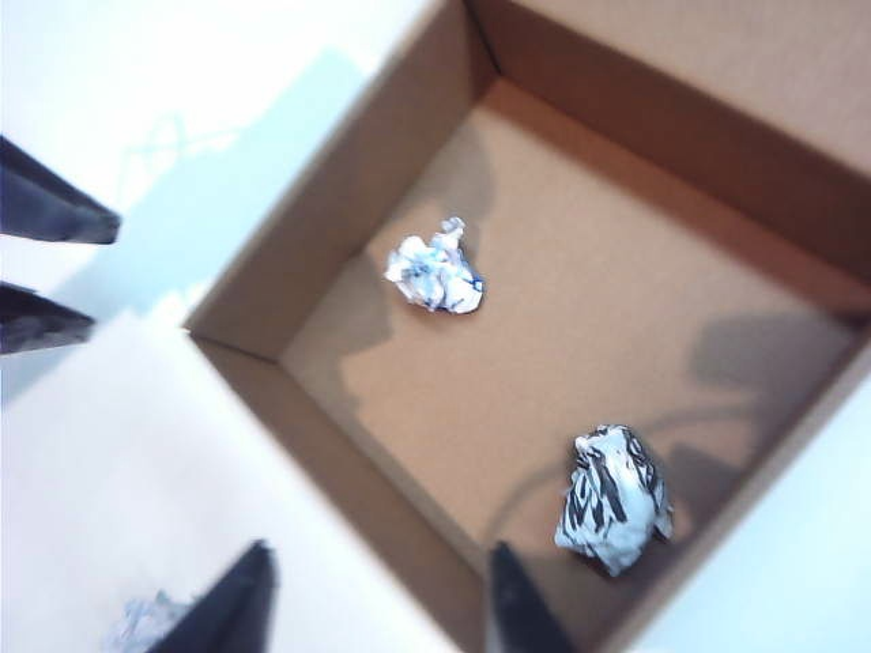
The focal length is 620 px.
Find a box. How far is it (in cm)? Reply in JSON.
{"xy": [670, 245], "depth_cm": 25.4}
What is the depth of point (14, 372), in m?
0.393
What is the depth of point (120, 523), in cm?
33.2
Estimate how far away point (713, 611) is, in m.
0.223
